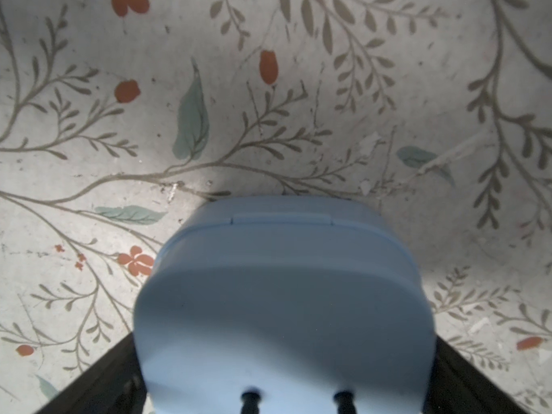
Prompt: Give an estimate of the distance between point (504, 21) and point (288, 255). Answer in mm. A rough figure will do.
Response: Around 91 mm.

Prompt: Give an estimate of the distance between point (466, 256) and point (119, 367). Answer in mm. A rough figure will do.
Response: Around 128 mm.

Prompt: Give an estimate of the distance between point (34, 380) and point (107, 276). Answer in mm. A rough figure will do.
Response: Around 94 mm.

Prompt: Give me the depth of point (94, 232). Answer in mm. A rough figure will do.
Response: Maybe 120 mm.

